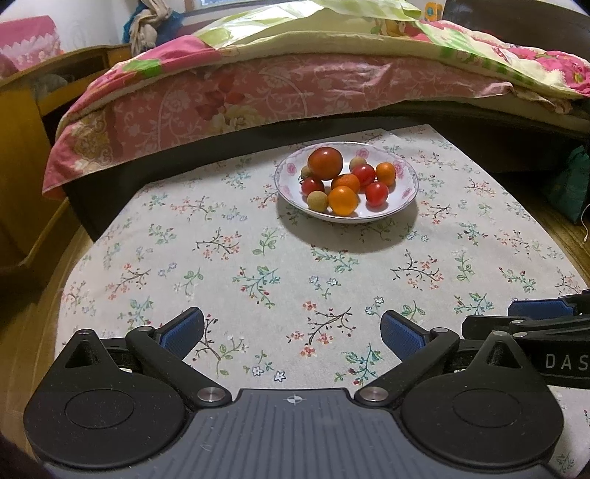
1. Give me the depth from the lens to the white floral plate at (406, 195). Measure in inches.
approximately 11.9 in
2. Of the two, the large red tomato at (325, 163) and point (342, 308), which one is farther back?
the large red tomato at (325, 163)
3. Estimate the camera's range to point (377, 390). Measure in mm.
approximately 61 mm
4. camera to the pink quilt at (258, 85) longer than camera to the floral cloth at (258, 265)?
yes
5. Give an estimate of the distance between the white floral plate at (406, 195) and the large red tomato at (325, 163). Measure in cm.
approximately 10.2 cm
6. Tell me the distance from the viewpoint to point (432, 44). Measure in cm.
approximately 35.4 cm
